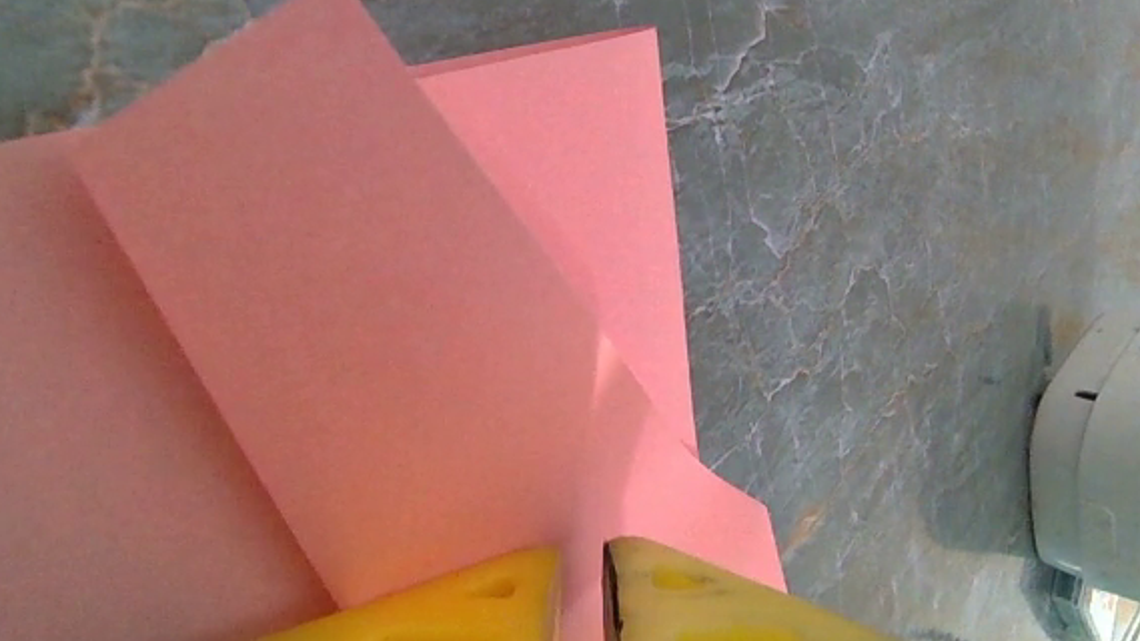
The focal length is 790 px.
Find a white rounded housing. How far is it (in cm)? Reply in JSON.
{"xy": [1128, 449], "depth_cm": 25.2}
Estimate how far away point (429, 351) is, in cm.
7.7
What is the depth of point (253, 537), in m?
0.073
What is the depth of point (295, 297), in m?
0.068
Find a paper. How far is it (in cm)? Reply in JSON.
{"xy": [331, 311], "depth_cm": 7.1}
